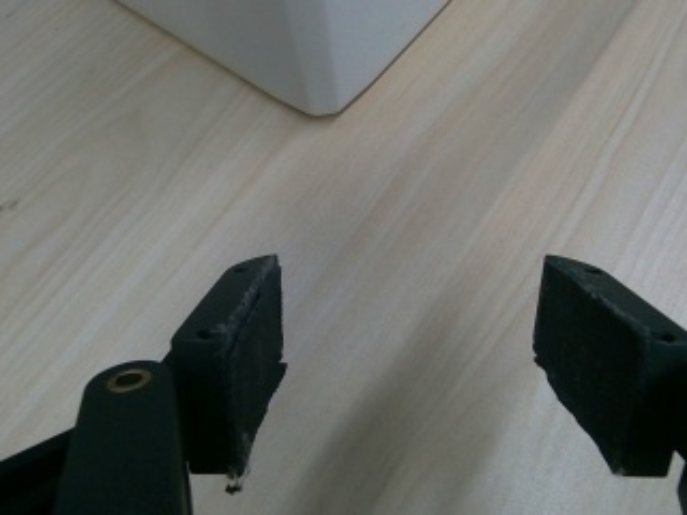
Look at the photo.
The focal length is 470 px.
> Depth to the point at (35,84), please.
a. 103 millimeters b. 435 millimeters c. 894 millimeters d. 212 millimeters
d
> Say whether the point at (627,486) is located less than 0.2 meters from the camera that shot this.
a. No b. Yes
b
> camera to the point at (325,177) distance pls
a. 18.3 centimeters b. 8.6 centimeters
a
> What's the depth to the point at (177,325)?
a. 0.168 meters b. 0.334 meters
a
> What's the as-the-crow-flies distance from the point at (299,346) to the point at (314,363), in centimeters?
0.8 centimeters
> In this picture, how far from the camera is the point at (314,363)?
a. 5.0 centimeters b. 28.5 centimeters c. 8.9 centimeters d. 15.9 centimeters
d
